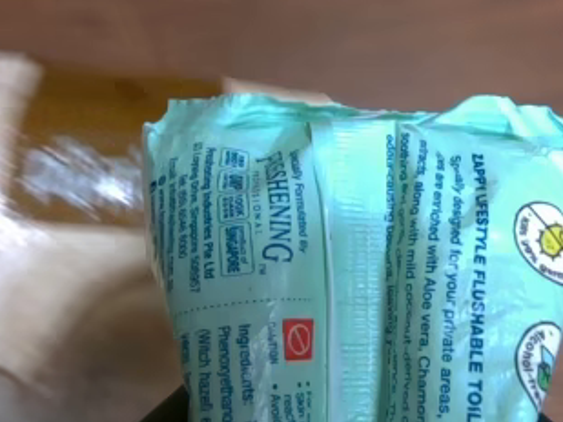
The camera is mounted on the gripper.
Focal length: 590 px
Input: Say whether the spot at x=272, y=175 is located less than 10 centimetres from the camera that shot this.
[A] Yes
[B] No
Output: [A] Yes
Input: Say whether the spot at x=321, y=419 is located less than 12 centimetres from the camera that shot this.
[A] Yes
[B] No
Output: [A] Yes
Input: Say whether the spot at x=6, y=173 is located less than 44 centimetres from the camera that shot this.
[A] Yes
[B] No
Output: [A] Yes
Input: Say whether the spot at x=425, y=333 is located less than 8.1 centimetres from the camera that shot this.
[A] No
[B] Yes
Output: [B] Yes
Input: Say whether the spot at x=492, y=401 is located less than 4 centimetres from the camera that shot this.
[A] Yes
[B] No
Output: [B] No
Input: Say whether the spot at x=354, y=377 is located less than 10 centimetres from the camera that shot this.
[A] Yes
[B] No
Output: [A] Yes
